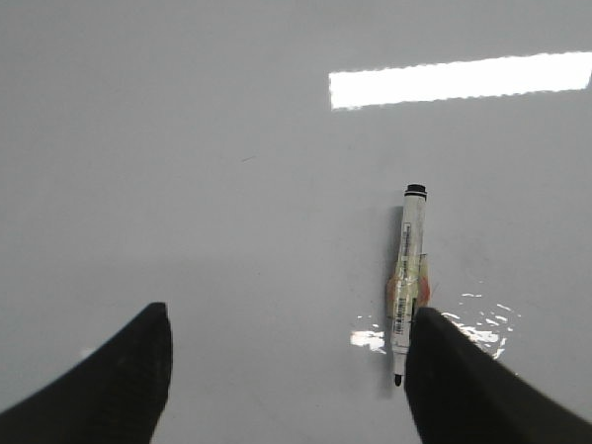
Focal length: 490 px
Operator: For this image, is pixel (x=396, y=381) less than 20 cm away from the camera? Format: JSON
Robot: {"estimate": false}
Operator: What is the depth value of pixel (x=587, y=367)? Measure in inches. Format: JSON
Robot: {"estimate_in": 13.8}
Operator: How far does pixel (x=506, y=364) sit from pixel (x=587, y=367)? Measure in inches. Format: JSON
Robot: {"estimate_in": 2.2}
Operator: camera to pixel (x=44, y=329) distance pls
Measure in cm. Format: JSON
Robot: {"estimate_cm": 36.8}
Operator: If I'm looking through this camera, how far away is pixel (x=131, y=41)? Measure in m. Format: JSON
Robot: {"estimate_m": 0.403}
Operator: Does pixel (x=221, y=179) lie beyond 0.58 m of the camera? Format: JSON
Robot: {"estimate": false}
